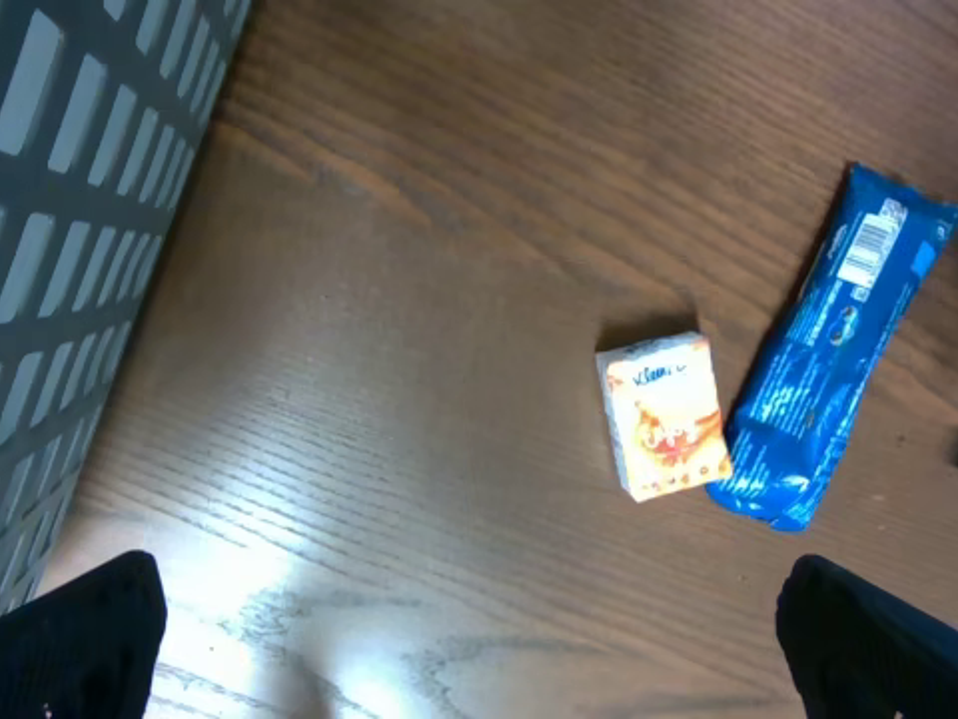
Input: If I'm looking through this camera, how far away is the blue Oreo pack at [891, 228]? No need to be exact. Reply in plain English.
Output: Approximately 13 inches.
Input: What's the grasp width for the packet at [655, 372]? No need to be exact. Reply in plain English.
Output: Somewhere near 2 inches.
